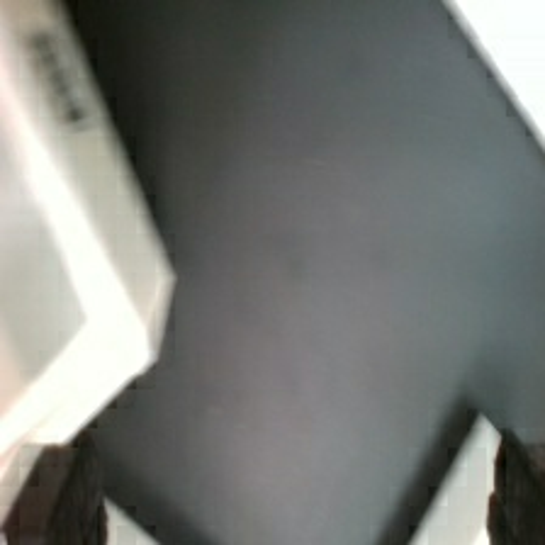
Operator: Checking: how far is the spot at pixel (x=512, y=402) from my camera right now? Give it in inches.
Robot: about 8.5 inches
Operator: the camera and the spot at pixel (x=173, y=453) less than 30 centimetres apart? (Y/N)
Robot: Y
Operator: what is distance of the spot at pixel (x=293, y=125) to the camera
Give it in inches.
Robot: about 7.2 inches
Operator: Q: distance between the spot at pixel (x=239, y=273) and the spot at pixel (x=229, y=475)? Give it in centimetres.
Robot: about 7.3 centimetres
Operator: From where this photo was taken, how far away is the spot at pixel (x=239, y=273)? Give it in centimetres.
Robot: about 19.8 centimetres
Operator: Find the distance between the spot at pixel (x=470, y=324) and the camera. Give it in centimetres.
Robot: about 20.5 centimetres
